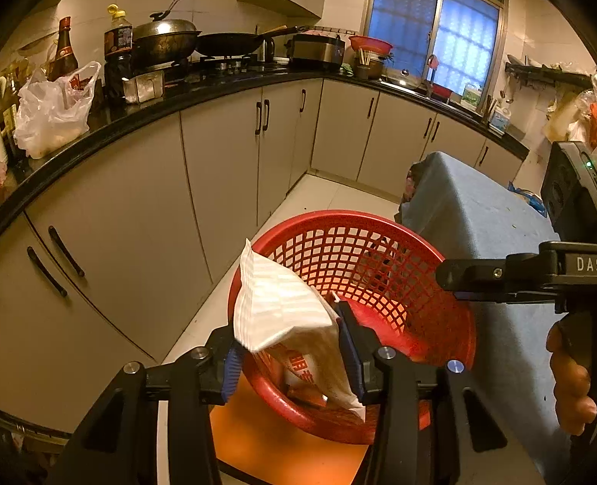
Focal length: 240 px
Q: Give me the depth of the white packet seen at (x=280, y=306). Give it in centimetres. Number only.
A: 10.0
Q: distance camera the red basket seen at (x=372, y=221)
Give it in centimetres. Number only.
A: 23.6
Q: Would the bench seen at (x=468, y=221) be farther from the viewpoint than the black counter seen at (x=142, y=114)?
A: nope
Q: what's the real distance the orange mat seen at (x=272, y=444) to the bench seen at (x=468, y=221)
Give it in centimetres. Number only.
A: 40.4
Q: Give the depth of the orange mat seen at (x=272, y=444) relative to the camera. Give it in centimetres. Number only.
A: 21.0
Q: What's the range from the camera to the pale tiled floor seen at (x=203, y=329)? Give it in centimetres. Number only.
A: 82.1
